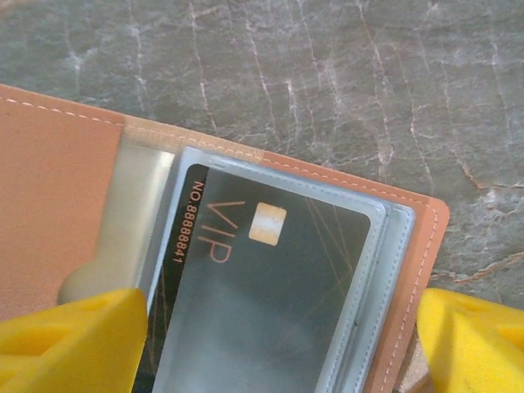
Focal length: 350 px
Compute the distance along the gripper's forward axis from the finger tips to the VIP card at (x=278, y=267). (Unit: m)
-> 0.011 metres
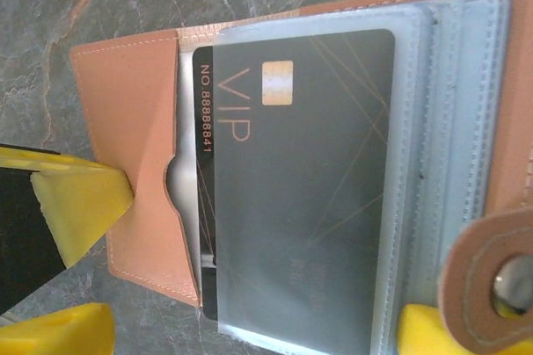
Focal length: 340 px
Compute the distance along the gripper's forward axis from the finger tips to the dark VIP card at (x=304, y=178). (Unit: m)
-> 0.014 metres
